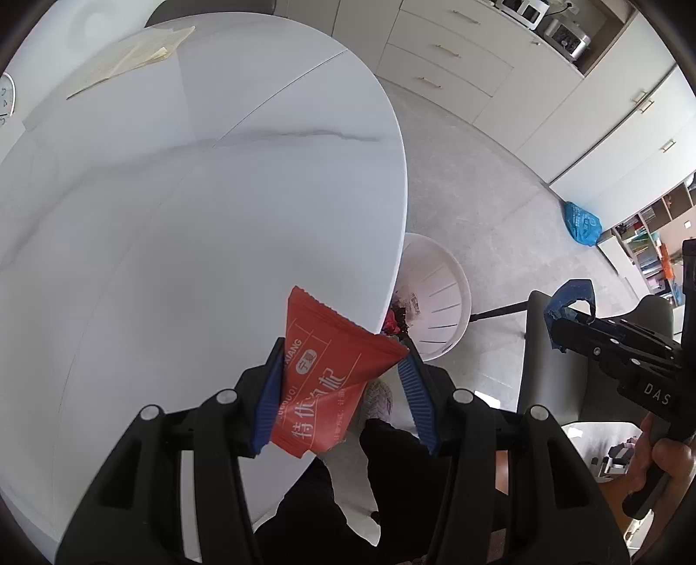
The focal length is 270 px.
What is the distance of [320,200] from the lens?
0.815ft

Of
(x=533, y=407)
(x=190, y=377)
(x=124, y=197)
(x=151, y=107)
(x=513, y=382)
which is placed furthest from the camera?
(x=513, y=382)

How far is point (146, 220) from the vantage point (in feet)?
0.681

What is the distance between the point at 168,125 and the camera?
0.245 metres

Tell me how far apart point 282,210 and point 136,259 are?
0.151m

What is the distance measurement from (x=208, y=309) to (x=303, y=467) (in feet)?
0.492

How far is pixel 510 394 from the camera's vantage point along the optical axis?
1.046 meters

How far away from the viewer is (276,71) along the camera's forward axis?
30.9cm

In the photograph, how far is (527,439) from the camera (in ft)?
0.175

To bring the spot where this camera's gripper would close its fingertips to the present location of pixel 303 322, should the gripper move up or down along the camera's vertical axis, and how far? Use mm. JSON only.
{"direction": "up", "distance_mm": 19}

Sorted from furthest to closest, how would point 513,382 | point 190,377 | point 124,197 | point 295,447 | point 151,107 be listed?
point 513,382 → point 151,107 → point 124,197 → point 190,377 → point 295,447

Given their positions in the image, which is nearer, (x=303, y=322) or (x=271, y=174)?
(x=303, y=322)

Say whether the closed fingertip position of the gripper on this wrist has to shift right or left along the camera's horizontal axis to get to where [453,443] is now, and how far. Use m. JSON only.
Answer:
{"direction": "right", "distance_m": 0.031}

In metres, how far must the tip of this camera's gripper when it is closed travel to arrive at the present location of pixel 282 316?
0.094

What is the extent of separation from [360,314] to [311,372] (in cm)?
12.5

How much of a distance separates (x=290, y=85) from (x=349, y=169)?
7.23 inches

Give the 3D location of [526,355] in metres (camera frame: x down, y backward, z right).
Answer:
(0.216, -0.652, 0.554)

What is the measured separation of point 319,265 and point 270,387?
6.00 inches

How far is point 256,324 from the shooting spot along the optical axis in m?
0.204

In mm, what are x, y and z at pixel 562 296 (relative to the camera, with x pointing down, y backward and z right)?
(8, -131, 143)

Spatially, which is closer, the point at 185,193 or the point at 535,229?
the point at 185,193

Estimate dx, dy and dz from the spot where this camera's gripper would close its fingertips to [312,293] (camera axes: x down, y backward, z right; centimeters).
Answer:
(-2.7, -9.0, -2.5)

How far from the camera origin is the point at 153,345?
18.0cm

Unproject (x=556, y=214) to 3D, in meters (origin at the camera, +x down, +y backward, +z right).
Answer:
(-0.541, -1.552, 1.668)

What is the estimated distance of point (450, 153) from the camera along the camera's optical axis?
1424mm

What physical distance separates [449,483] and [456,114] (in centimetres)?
212.0

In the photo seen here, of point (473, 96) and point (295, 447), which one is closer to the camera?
point (295, 447)
